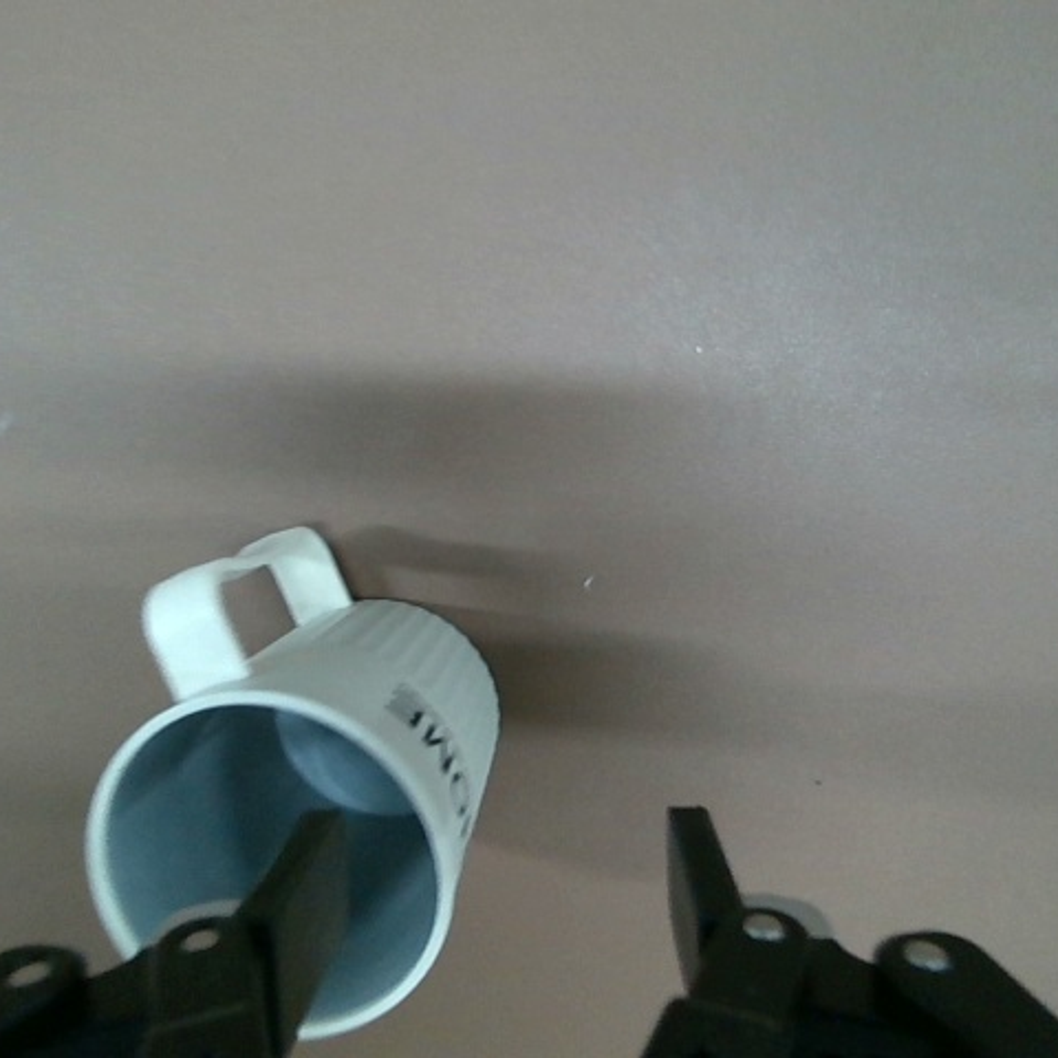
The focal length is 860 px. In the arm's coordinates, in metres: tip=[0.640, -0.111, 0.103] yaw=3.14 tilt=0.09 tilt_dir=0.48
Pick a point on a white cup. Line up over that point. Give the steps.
White cup: at (364, 715)
Spot straight below the gripper: (553, 665)
Gap right in the image ~ -0.033 m
Gap up in the image ~ 0.016 m, after correcting for the viewing angle (in raw pixels, the point is below the landing spot)
Image right, in the arm's axes = (cos(yaw), sin(yaw)) = (cos(3.14), sin(3.14)) = (-1.000, 0.002)
Image up, in the arm's axes = (-sin(yaw), cos(yaw)) = (-0.002, -1.000)
Move = gap right * image right + gap up * image up = -0.033 * (-1.000, 0.002) + 0.016 * (-0.002, -1.000) = (0.033, -0.016) m
Goal = tip + move = (0.640, -0.111) + (0.033, -0.016) = (0.673, -0.127) m
Length of the move = sqrt(0.033**2 + (-0.016)**2) = 0.037 m
Already lined up (within 0.02 m)? 0.037 >= 0.02, so no
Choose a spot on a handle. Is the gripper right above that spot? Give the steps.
Handle: at (192, 640)
Spot straight below the gripper: (553, 665)
Gap right in the image ~ -0.079 m
Gap up in the image ~ 0.029 m
Image right, in the arm's axes = (cos(yaw), sin(yaw)) = (cos(3.14), sin(3.14)) = (-1.000, 0.002)
Image up, in the arm's axes = (-sin(yaw), cos(yaw)) = (-0.002, -1.000)
Move = gap right * image right + gap up * image up = -0.079 * (-1.000, 0.002) + 0.029 * (-0.002, -1.000) = (0.079, -0.029) m
Goal = tip + move = (0.640, -0.111) + (0.079, -0.029) = (0.719, -0.140) m
Length of the move = sqrt(0.079**2 + (-0.029)**2) = 0.084 m
Lined up (within 0.02 m)? 0.084 >= 0.02, so no
